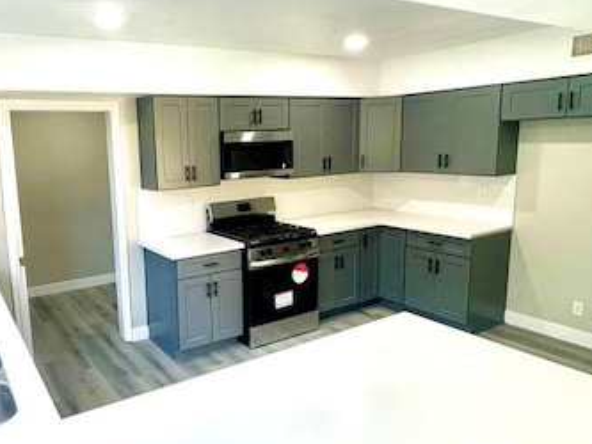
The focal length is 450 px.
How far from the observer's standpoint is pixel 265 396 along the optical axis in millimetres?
1407

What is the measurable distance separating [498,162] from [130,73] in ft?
9.73

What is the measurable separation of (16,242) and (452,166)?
144 inches

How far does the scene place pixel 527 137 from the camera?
4.19 m

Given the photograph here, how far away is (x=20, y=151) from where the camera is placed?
443 cm

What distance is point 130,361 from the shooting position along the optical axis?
3.44 metres

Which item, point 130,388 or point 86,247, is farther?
point 86,247

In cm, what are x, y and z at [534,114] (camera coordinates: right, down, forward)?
(165, -80, 381)

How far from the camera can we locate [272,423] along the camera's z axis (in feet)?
4.21

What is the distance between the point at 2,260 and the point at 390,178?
12.6ft

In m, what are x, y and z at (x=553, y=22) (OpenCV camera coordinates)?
(0.88, -0.72, 1.87)

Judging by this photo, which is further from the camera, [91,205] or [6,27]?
[91,205]

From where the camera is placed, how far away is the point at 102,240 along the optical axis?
17.0 feet

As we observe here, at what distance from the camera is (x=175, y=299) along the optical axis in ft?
10.9

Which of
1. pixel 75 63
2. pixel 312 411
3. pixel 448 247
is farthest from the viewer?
pixel 448 247

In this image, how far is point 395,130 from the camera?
4.62 m

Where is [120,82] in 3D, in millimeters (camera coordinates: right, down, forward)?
(-1240, -977, 2948)

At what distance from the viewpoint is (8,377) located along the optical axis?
1505mm

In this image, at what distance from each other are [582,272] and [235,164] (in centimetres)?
278

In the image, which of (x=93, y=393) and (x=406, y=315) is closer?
(x=406, y=315)

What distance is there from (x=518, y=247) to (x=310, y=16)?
2.75m

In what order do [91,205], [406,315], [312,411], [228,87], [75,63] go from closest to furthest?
[312,411] → [406,315] → [75,63] → [228,87] → [91,205]

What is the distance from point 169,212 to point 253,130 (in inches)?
39.5
